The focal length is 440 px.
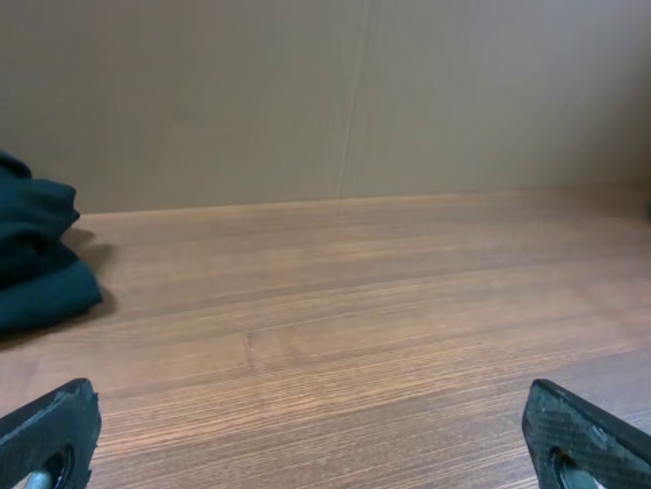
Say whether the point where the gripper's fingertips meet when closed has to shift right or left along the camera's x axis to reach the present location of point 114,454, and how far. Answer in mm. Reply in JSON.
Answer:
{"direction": "left", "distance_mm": 130}

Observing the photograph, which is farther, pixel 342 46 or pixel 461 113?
pixel 461 113

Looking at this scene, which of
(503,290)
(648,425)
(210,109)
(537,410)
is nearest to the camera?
(537,410)

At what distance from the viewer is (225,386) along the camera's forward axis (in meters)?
0.33

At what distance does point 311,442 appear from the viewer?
0.963 feet

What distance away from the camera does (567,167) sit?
2.602 feet

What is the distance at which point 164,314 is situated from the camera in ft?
1.31

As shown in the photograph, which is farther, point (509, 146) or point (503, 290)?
point (509, 146)

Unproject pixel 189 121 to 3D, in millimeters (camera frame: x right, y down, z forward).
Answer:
(-172, -154, 548)

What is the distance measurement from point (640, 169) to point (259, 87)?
0.75 metres

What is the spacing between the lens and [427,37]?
0.59 m

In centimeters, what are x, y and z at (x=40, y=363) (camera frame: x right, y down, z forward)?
(-22.2, 9.2, 33.3)

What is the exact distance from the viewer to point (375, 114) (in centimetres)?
62.3

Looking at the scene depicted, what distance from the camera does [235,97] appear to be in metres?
0.55

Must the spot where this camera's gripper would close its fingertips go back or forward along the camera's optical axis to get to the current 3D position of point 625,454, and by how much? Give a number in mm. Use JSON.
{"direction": "back", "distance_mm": 29}

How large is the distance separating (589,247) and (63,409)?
2.141 feet

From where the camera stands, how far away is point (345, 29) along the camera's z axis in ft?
1.80

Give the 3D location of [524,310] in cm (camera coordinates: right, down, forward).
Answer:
(20.2, 6.7, 45.1)

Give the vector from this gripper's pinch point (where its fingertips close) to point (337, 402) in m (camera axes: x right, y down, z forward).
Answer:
(0.011, 0.083, 0.229)

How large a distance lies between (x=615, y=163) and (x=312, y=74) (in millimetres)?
616

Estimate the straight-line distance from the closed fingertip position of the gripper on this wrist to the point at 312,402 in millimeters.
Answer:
242

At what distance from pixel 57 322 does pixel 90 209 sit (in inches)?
9.31

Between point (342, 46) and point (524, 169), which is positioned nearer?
point (342, 46)

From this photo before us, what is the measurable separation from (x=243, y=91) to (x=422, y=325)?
1.172 ft

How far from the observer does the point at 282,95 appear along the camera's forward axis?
22.38 inches

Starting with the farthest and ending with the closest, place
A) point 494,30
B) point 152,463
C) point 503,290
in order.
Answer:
point 494,30
point 503,290
point 152,463

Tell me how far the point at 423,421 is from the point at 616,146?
73.3cm
